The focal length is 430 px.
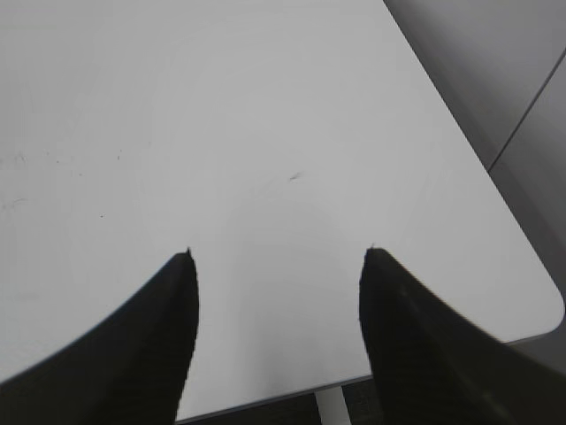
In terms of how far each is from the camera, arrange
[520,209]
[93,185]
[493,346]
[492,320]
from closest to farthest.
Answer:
1. [493,346]
2. [492,320]
3. [93,185]
4. [520,209]

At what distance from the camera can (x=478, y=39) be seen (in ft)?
1.57

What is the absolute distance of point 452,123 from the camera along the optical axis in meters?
0.41

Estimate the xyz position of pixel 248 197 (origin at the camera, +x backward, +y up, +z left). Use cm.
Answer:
(-37.1, 0.0, 3.1)

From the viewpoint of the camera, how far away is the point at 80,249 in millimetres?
350

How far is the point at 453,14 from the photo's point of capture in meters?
0.51

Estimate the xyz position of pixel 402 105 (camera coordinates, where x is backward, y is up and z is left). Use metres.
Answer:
(-0.426, 0.089, -0.115)

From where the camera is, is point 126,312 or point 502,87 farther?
point 502,87

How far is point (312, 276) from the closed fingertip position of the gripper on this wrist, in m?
0.21

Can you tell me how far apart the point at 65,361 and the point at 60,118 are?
41.5 cm

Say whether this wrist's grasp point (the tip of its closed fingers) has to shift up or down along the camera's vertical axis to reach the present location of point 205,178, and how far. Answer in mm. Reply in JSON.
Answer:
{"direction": "up", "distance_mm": 41}

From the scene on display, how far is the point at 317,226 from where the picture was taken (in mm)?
353

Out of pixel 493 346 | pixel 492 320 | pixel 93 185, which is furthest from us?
pixel 93 185

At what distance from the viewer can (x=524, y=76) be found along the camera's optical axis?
429mm

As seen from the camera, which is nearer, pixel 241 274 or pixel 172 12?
pixel 241 274

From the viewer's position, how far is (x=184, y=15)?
20.27 inches

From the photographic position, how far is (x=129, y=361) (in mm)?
71

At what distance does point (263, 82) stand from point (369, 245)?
209 millimetres

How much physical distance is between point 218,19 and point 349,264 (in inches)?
13.33

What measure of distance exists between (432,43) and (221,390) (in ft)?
1.58

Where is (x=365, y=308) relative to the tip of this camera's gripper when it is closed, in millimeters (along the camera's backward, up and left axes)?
(5, -4, -23)

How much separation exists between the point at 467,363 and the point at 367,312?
0.149 ft

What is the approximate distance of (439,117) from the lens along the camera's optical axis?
417 millimetres

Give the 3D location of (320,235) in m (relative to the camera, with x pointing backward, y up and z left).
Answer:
(-0.348, -0.031, -0.029)

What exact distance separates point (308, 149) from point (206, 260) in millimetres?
139

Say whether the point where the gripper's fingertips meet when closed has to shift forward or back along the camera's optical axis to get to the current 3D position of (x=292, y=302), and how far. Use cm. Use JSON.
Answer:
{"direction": "forward", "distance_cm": 19.8}
